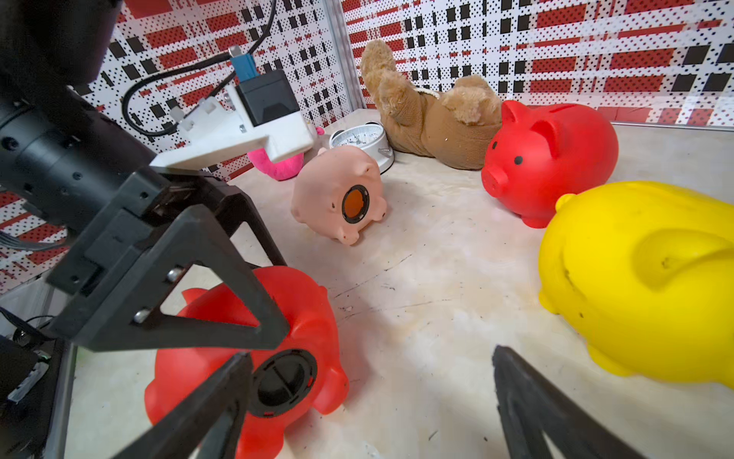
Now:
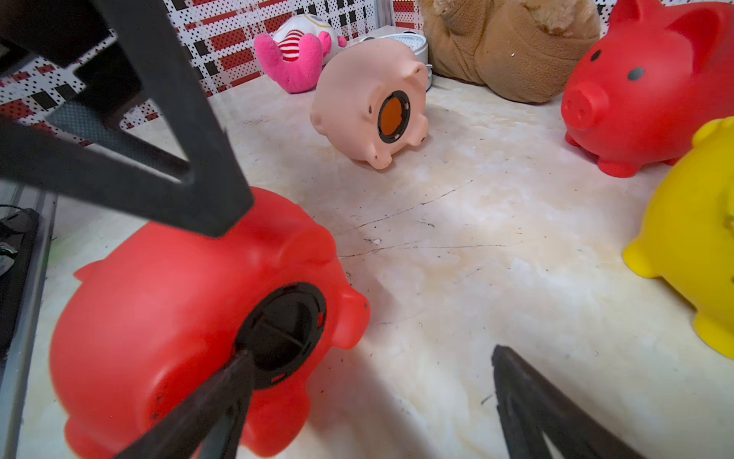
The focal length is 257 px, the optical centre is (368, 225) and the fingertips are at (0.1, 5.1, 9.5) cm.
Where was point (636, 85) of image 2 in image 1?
[520, 167]
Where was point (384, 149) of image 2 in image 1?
[351, 228]
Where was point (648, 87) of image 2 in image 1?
[528, 168]
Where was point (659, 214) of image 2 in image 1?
[542, 266]
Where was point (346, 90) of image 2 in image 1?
[314, 191]
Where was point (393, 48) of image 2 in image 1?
[348, 154]
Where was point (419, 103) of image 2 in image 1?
[376, 188]
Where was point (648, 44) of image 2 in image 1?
[522, 139]
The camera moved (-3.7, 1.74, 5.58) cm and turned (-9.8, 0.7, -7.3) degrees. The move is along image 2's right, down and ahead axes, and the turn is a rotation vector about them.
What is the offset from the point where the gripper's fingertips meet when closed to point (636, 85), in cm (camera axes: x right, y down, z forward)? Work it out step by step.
Match in image 1: (520, 167)
Lens distortion: small
Corrected for the turn = (520, 167) rotated by (9.8, -0.7, 7.3) degrees = (532, 140)
Shift in x = 532 − 636 = -104 px
Pixels from centre = 532 − 368 = 164 px
Depth = (focal length × move right − pixels from centre × move ahead) / shift = (257 × (-3.7) − 164 × 5.58) / (-104) = (-950.9 − 915.12) / (-104) = -1866.02 / (-104) = 17.9 cm
Right of the camera ≈ 18.7 cm
Down from the camera ≈ -9.1 cm
From the fingertips = (right, down, depth) − fingertips = (18.7, -9.1, 17.9) − (0.1, 5.1, 9.5) = (18.6, -14.2, 8.4) cm
Between the fingers? no
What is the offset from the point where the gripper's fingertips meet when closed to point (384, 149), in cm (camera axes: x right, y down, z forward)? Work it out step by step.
Match in image 1: (351, 228)
Lens distortion: small
Corrected for the turn = (351, 228) rotated by (9.8, -0.7, 7.3) degrees = (350, 181)
Shift in x = 350 − 384 = -34 px
Pixels from centre = 350 − 368 = -18 px
Depth = (focal length × move right − pixels from centre × move ahead) / shift = (257 × (-3.7) − (-18) × 5.58) / (-34) = (-950.9 − (-100.44)) / (-34) = -850.46 / (-34) = 25.0 cm
Right of the camera ≈ 1.5 cm
Down from the camera ≈ -6.9 cm
From the fingertips = (right, down, depth) − fingertips = (1.5, -6.9, 25.0) − (0.1, 5.1, 9.5) = (1.4, -12.0, 15.5) cm
Between the fingers? no
